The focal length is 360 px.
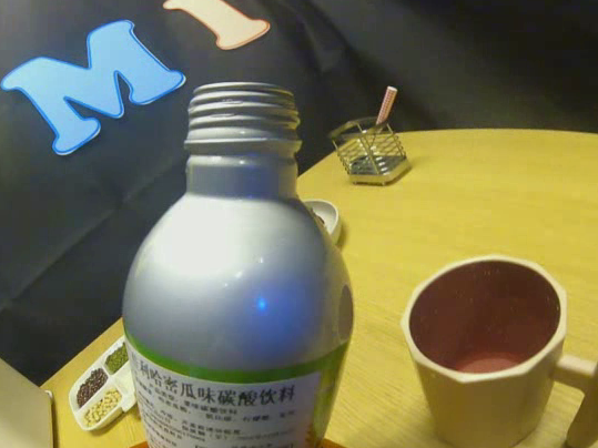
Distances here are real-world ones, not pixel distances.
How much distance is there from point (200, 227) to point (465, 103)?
0.893 m

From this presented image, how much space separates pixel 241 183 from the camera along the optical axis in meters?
0.082

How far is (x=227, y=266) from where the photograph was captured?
72mm

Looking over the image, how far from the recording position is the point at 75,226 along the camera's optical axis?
1.950 ft

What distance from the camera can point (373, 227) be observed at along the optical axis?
0.490 meters

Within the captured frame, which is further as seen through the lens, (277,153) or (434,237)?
(434,237)

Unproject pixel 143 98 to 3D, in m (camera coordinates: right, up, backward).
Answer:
(-0.314, 0.333, -0.702)

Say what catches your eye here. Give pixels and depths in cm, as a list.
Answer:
- cup (492, 350): 19.7 cm
- bottle (236, 278): 7.1 cm
- table (514, 201): 41.3 cm

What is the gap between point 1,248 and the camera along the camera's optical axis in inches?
19.81

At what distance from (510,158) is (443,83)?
37.7 cm

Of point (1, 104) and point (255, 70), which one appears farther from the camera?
point (255, 70)

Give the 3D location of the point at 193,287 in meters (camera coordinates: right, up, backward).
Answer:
(-0.021, -0.014, -0.070)

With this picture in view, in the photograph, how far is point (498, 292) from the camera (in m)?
0.181

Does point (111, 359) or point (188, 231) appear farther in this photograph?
point (111, 359)

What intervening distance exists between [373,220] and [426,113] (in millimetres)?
569

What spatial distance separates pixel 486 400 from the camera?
124 millimetres

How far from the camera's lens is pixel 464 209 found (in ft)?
1.448
